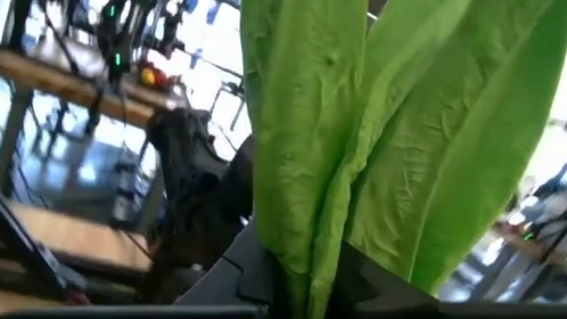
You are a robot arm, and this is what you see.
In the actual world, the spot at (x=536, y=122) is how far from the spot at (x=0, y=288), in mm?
508 mm
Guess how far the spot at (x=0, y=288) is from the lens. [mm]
390 mm
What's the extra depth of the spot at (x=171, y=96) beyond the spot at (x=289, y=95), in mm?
1583 mm
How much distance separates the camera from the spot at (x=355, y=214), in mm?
95 mm
